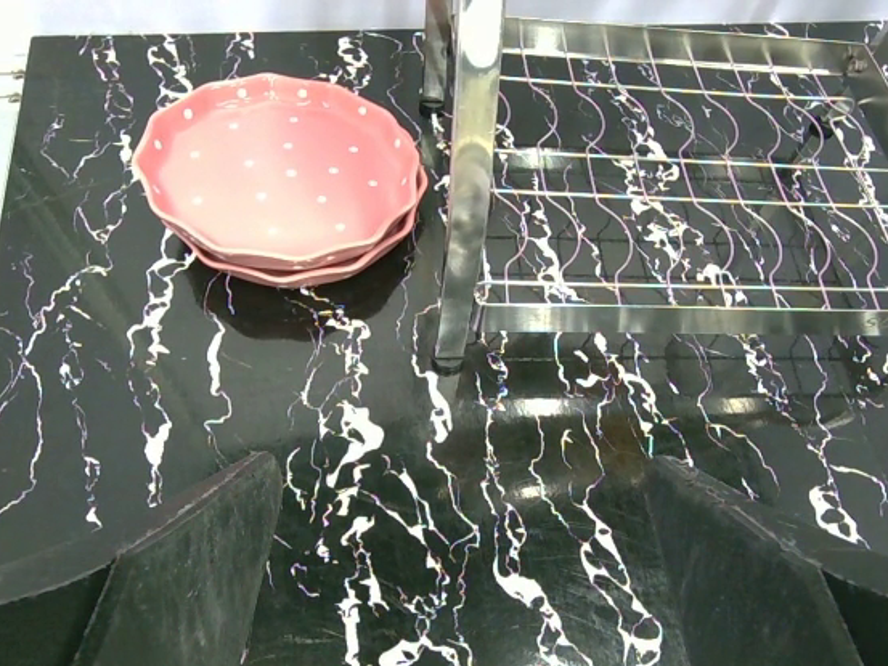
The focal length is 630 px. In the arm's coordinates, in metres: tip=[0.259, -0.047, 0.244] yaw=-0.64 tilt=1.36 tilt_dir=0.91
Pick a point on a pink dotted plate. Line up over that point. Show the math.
Pink dotted plate: pixel (283, 172)
Spot straight below the gripper: (428, 620)
Error right in the picture ≈ -0.123 m
Error up in the picture ≈ 0.305 m
Picture right, in the arm's axes = (cos(yaw), sin(yaw)) = (cos(-0.64), sin(-0.64)) = (0.802, -0.597)
Picture up, in the arm's axes = (-sin(yaw), cos(yaw)) = (0.597, 0.802)
Move = error right × picture right + error up × picture up = -0.123 × (0.802, -0.597) + 0.305 × (0.597, 0.802) = (0.083, 0.318) m
Target = tip + move = (0.259, -0.047) + (0.083, 0.318) = (0.342, 0.271) m
Distance to move = √(0.083² + 0.318²) = 0.329 m
Lined up already (within 0.02 m)? 0.329 ≥ 0.02, so no
